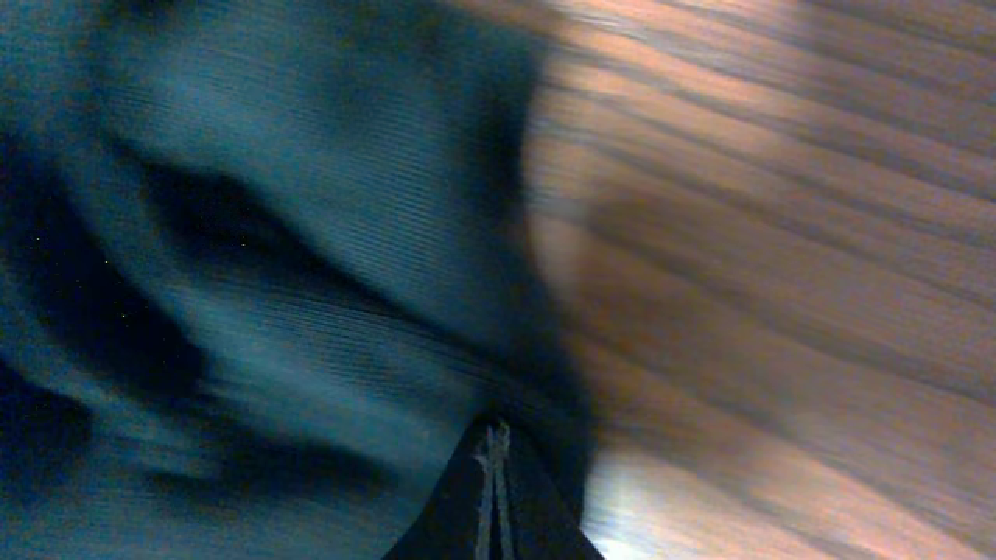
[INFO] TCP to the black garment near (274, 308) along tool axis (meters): 0.023
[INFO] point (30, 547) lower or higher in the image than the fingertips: lower
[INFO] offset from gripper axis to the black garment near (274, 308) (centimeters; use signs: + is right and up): [-4.7, 2.0]
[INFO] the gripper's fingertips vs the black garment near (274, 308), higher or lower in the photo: lower
